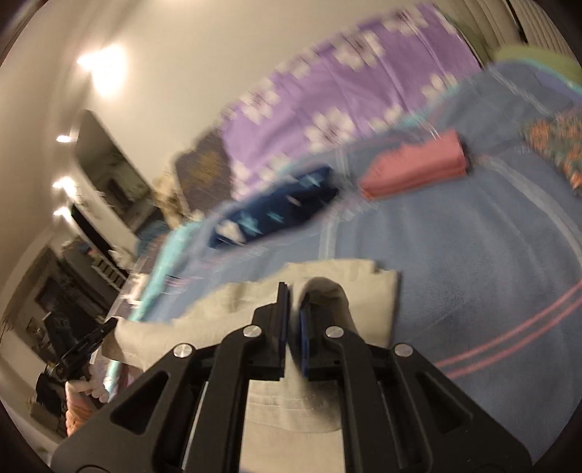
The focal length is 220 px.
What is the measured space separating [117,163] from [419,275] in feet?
15.078

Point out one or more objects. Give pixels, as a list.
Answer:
- patterned cloth [556,142]

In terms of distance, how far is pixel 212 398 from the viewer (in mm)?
48

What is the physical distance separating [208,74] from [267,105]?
1.693 ft

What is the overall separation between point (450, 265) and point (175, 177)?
1602 mm

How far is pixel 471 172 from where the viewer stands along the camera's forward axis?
0.245 meters

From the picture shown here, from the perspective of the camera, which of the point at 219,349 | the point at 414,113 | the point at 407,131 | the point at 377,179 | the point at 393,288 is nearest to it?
the point at 219,349

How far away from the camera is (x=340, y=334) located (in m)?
0.079

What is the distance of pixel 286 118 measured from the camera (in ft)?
3.255

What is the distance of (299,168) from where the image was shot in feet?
2.498

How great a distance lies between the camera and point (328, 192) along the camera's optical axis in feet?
1.681

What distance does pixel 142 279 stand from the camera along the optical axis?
840 mm

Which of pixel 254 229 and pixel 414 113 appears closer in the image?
pixel 254 229

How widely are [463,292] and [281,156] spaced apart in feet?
3.299

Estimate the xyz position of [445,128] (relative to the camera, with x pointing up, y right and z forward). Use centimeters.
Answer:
(27.7, 41.7, 45.4)

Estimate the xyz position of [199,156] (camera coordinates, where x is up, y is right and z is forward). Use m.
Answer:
(0.475, -0.585, 1.289)

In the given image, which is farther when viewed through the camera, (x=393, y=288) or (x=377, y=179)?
(x=377, y=179)

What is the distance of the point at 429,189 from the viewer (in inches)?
11.13
